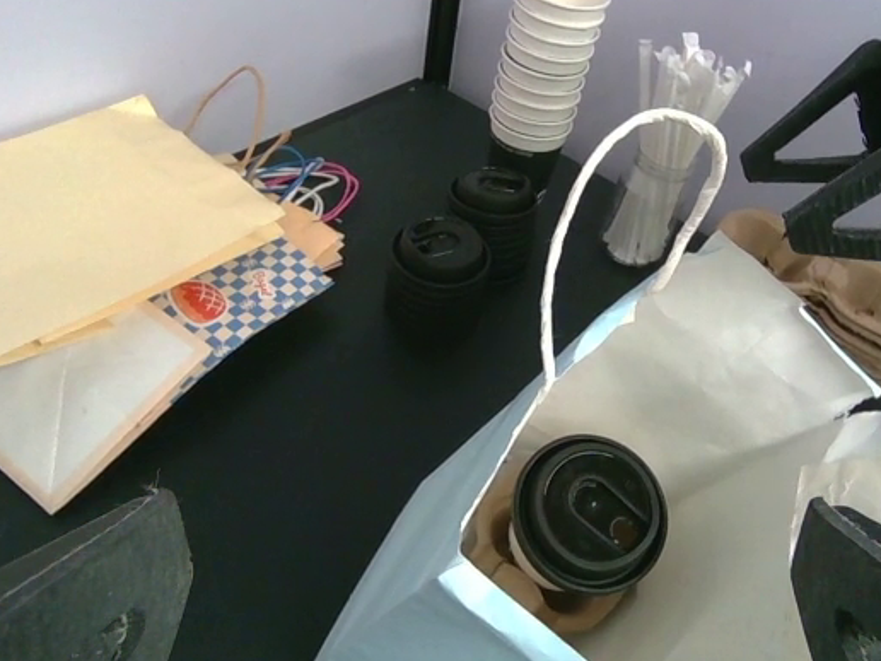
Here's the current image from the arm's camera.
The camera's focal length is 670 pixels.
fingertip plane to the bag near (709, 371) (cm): 24.2
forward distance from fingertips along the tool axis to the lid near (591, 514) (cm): 21.3
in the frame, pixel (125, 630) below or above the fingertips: below
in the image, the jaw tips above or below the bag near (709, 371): below
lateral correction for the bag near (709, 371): right
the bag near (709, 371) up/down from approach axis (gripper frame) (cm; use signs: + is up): -11.7
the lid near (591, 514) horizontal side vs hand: right
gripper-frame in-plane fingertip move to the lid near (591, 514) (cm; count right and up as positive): 5.3, -19.1
